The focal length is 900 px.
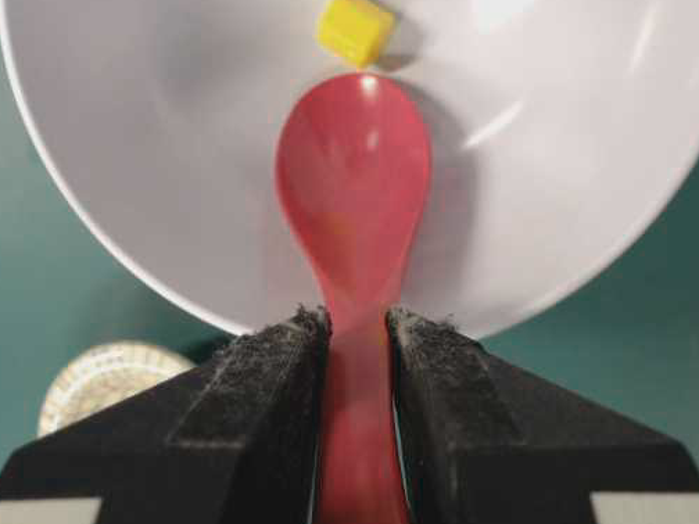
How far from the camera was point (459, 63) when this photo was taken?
221 millimetres

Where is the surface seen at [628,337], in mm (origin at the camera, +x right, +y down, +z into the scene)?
(74, 20, 237)

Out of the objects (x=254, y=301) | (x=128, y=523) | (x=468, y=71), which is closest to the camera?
(x=128, y=523)

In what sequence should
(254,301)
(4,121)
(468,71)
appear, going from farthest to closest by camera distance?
(4,121) > (468,71) > (254,301)

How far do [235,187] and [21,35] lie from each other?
0.057 metres

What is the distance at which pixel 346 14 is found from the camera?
0.698ft

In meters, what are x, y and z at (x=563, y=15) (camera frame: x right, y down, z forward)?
(0.049, -0.056, 0.205)

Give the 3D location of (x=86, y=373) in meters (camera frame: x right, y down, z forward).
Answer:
(-0.071, 0.030, 0.244)

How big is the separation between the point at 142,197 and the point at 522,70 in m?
0.093

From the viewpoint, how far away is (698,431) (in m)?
0.234

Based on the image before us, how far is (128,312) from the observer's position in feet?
0.894

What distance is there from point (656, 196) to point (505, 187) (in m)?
0.043

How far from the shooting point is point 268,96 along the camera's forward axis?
8.97 inches

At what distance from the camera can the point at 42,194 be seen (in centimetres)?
27.4

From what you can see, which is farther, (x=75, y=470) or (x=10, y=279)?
(x=10, y=279)

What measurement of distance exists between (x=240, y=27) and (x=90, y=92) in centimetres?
4.3

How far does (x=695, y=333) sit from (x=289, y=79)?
12.3 centimetres

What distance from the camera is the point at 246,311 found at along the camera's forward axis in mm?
190

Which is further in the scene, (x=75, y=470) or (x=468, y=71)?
(x=468, y=71)

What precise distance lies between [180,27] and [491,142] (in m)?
0.081

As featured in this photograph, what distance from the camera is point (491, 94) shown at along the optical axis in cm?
21.5

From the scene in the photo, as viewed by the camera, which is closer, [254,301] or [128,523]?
[128,523]

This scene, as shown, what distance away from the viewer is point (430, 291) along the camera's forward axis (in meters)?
0.186
